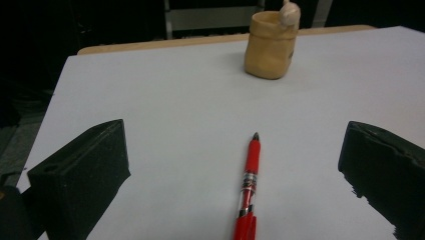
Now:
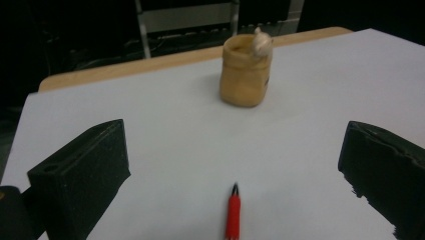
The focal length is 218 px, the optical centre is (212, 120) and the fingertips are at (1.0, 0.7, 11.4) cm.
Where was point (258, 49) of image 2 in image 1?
[286, 16]
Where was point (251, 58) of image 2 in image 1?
[278, 26]
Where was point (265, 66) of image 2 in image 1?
[290, 37]
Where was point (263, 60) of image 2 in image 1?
[289, 30]
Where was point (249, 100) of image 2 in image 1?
[272, 71]
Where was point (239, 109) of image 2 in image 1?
[261, 80]
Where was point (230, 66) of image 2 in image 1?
[256, 35]
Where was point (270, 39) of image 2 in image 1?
[298, 8]
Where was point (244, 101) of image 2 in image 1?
[267, 72]
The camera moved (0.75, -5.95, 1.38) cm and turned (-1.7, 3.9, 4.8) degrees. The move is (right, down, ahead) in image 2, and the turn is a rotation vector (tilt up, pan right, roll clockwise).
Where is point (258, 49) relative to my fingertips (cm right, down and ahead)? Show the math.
Match in image 1: (286, 16)
Lens distortion: small
Corrected for the turn = (286, 16) rotated by (1.7, -3.9, -4.8) degrees = (262, 5)
Disparity in y = 5 - 49 = -44 px
Pixels from centre = 5 - 120 = -115 px
Depth = (focal length × move down - pixels from centre × move ahead) / disparity = (218 × (-5.95) - (-115) × 1.38) / (-44) = (-1297.1 - (-158.7)) / (-44) = -1138.4 / (-44) = 25.9 cm
Right of the camera = (x - centre x) × depth / focal length = (258 - 212) × 25.9 / 218 = 5.5 cm
Down from the camera = (y - centre y) × depth / focal length = (49 - 120) × 25.9 / 218 = -8.4 cm
From the fingertips = (right, down, depth) - fingertips = (5.5, -8.4, 25.9) - (1.0, 0.7, 11.4) = (4.5, -9.1, 14.5) cm
Between the fingers? no
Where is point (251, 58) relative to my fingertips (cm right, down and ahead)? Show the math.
Match in image 1: (278, 26)
Lens distortion: small
Corrected for the turn = (278, 26) rotated by (1.7, -3.9, -4.8) degrees = (255, 15)
Disparity in y = 15 - 58 = -43 px
Pixels from centre = 15 - 120 = -105 px
Depth = (focal length × move down - pixels from centre × move ahead) / disparity = (218 × (-5.95) - (-105) × 1.38) / (-43) = (-1297.1 - (-144.9)) / (-43) = -1152.2 / (-43) = 26.8 cm
Right of the camera = (x - centre x) × depth / focal length = (251 - 212) × 26.8 / 218 = 4.8 cm
Down from the camera = (y - centre y) × depth / focal length = (58 - 120) × 26.8 / 218 = -7.6 cm
From the fingertips = (right, down, depth) - fingertips = (4.8, -7.6, 26.8) - (1.0, 0.7, 11.4) = (3.8, -8.3, 15.4) cm
Between the fingers? no
